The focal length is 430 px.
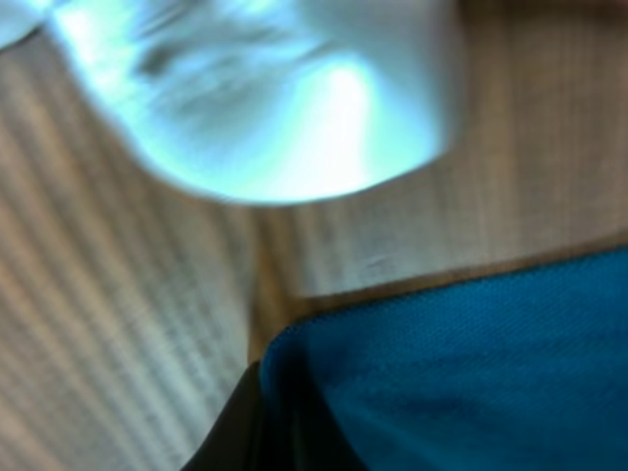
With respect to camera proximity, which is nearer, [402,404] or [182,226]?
[182,226]

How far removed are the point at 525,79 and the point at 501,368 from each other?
2.48 inches

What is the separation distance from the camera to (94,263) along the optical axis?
2.93 inches

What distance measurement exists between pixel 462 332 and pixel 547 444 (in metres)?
0.049

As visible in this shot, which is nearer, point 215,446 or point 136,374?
point 215,446

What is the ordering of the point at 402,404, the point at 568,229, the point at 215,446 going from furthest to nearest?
the point at 402,404
the point at 568,229
the point at 215,446

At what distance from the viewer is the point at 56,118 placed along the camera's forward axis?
0.197 ft

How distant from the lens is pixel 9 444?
101 mm

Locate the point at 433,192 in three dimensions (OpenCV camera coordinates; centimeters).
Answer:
(2.0, -0.7, 7.4)

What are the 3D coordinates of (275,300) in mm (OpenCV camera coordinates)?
(-8, 13, 83)

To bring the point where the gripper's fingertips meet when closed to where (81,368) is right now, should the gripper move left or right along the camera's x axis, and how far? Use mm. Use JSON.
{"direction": "left", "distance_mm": 42}

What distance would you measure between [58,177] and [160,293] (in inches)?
1.09

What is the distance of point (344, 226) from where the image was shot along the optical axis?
0.076 m

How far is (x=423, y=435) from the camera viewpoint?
0.107 meters

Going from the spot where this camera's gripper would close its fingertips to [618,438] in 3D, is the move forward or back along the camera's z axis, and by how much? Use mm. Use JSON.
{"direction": "forward", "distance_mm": 18}

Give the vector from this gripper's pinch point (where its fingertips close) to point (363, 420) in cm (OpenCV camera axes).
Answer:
(2.0, 1.0, 0.7)

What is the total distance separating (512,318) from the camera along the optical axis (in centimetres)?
8.9

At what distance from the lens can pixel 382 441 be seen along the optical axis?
106 millimetres

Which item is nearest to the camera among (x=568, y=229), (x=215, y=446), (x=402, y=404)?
(x=215, y=446)

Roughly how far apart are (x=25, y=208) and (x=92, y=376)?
4.3cm

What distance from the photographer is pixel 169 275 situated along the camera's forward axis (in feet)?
0.255

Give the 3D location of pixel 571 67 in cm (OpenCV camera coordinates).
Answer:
(3.7, -2.4, 6.4)

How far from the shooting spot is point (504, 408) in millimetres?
105

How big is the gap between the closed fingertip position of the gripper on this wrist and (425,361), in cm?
3.4

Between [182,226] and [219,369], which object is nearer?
[182,226]

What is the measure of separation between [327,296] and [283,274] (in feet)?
0.034

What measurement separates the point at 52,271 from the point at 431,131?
70 mm
